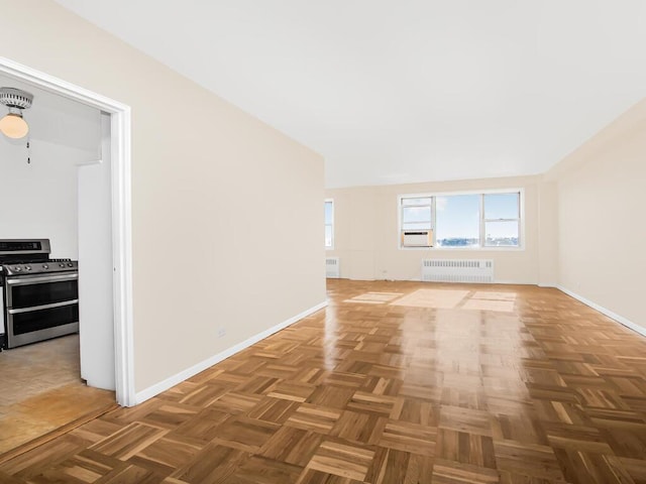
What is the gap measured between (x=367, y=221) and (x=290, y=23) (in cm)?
740

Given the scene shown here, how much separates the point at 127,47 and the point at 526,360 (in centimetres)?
404

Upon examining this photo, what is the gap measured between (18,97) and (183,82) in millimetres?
1498

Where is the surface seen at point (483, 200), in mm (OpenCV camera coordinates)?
(3959, -1030, 8727)

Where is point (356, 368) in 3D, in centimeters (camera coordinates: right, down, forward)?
(29, 108, 302)

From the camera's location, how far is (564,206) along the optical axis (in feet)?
23.7

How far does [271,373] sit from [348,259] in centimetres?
686

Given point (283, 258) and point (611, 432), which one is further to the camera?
point (283, 258)

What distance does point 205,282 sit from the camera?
10.2 ft

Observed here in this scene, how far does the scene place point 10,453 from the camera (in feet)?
6.08

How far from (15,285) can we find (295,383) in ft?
10.4

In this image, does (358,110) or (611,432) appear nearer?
(611,432)

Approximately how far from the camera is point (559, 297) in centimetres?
646

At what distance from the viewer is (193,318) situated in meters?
2.97

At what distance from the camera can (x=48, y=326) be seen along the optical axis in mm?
3961

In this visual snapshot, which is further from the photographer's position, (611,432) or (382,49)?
(382,49)

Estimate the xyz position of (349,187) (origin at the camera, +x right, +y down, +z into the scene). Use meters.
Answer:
(0.72, -1.48, 9.56)

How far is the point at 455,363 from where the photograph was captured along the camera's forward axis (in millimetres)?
3152

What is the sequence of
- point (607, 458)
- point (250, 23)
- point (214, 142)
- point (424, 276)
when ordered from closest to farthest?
1. point (607, 458)
2. point (250, 23)
3. point (214, 142)
4. point (424, 276)

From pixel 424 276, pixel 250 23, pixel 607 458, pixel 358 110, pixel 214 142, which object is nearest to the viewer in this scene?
pixel 607 458

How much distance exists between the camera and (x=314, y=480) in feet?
5.34

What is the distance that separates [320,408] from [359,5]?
252 centimetres

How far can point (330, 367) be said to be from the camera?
10.0ft
